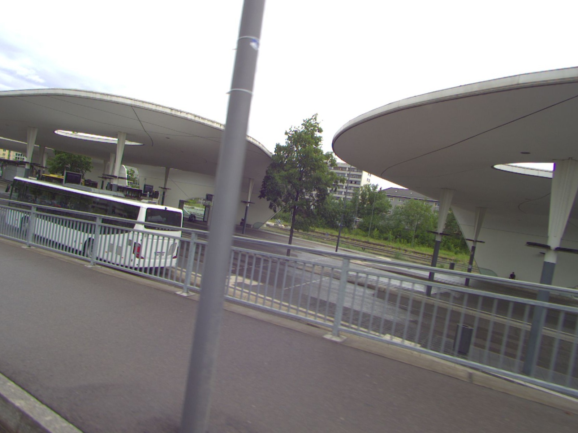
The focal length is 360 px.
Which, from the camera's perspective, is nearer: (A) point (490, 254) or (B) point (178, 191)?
(A) point (490, 254)

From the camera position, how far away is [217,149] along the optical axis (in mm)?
22913

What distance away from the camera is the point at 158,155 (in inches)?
1339

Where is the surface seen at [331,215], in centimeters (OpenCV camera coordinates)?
(324, -3, 2753)

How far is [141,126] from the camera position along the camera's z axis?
63.5ft

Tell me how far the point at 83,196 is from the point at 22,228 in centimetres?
1005

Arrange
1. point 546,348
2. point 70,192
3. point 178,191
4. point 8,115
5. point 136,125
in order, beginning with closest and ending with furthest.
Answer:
point 546,348
point 70,192
point 136,125
point 8,115
point 178,191

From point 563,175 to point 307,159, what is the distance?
15615 millimetres

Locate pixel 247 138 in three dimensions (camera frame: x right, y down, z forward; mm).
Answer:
(-246, -444, 2105)

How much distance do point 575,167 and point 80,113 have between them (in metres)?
22.0

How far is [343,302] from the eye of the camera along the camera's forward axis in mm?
17820

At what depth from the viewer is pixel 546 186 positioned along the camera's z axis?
1889 centimetres

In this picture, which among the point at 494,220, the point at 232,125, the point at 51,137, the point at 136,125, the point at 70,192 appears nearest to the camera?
the point at 232,125

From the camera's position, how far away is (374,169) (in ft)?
67.7

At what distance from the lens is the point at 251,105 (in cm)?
205

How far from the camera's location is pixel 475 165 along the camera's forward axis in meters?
15.2

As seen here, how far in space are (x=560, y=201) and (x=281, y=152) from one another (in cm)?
1817

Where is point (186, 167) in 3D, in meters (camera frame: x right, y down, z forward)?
(-12.06, -5.50, 41.18)

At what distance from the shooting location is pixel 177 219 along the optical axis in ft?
54.2

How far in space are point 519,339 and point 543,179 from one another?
24.8 feet

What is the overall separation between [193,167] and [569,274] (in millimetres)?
39756

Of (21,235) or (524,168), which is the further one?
(524,168)

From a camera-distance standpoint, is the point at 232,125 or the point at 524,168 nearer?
the point at 232,125
